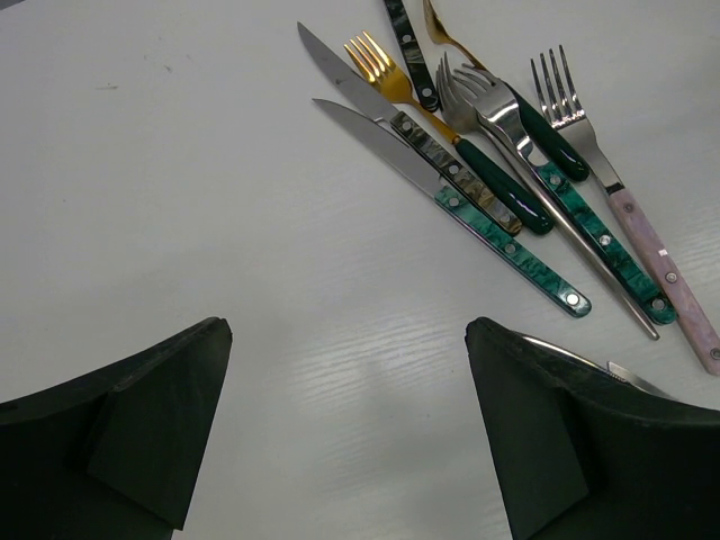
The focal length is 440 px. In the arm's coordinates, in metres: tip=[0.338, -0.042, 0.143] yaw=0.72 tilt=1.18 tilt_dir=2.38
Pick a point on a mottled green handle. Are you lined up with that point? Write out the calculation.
Mottled green handle: pixel (456, 205)
Where the gripper would land, going straight down: (398, 360)
Offset right in the image ≈ 0.041 m
Offset up in the image ≈ 0.096 m
Image right, in the arm's axes = (cos(yaw), sin(yaw)) = (cos(0.72), sin(0.72)) = (0.752, 0.659)
Image up, in the arm's axes = (-sin(yaw), cos(yaw)) = (-0.659, 0.752)
Move = offset right × image right + offset up × image up = 0.041 × (0.752, 0.659) + 0.096 × (-0.659, 0.752) = (-0.032, 0.099) m
New position = tip + move = (0.338, -0.042) + (-0.032, 0.099) = (0.306, 0.057) m
Length of the move = √((-0.032)² + 0.099²) = 0.104 m
Lined up (within 0.02 m)? 0.104 ≥ 0.02, so no
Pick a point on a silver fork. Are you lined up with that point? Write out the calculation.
Silver fork: pixel (566, 115)
Where the gripper would land, going straight down: (398, 360)
Offset right in the image ≈ 0.114 m
Offset up in the image ≈ 0.150 m
Image right, in the arm's axes = (cos(yaw), sin(yaw)) = (cos(0.72), sin(0.72)) = (0.752, 0.659)
Image up, in the arm's axes = (-sin(yaw), cos(yaw)) = (-0.659, 0.752)
Move = offset right × image right + offset up × image up = 0.114 × (0.752, 0.659) + 0.150 × (-0.659, 0.752) = (-0.013, 0.188) m
New position = tip + move = (0.338, -0.042) + (-0.013, 0.188) = (0.325, 0.146) m
Length of the move = √((-0.013)² + 0.188²) = 0.188 m
Lined up (within 0.02 m)? 0.188 ≥ 0.02, so no
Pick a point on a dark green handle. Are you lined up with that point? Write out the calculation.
Dark green handle: pixel (519, 199)
Where the gripper would land, going straight down: (398, 360)
Offset right in the image ≈ 0.079 m
Offset up in the image ≈ 0.094 m
Image right, in the arm's axes = (cos(yaw), sin(yaw)) = (cos(0.72), sin(0.72)) = (0.752, 0.659)
Image up, in the arm's axes = (-sin(yaw), cos(yaw)) = (-0.659, 0.752)
Move = offset right × image right + offset up × image up = 0.079 × (0.752, 0.659) + 0.094 × (-0.659, 0.752) = (-0.003, 0.123) m
New position = tip + move = (0.338, -0.042) + (-0.003, 0.123) = (0.335, 0.081) m
Length of the move = √((-0.003)² + 0.123²) = 0.123 m
Lined up (within 0.02 m)? 0.123 ≥ 0.02, so no
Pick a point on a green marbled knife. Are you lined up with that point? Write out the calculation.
Green marbled knife: pixel (378, 140)
Where the gripper would land, going straight down: (398, 360)
Offset right in the image ≈ -0.008 m
Offset up in the image ≈ 0.150 m
Image right, in the arm's axes = (cos(yaw), sin(yaw)) = (cos(0.72), sin(0.72)) = (0.752, 0.659)
Image up, in the arm's axes = (-sin(yaw), cos(yaw)) = (-0.659, 0.752)
Move = offset right × image right + offset up × image up = -0.008 × (0.752, 0.659) + 0.150 × (-0.659, 0.752) = (-0.105, 0.108) m
New position = tip + move = (0.338, -0.042) + (-0.105, 0.108) = (0.233, 0.066) m
Length of the move = √((-0.105)² + 0.108²) = 0.151 m
Lined up (within 0.02 m)? 0.151 ≥ 0.02, so no
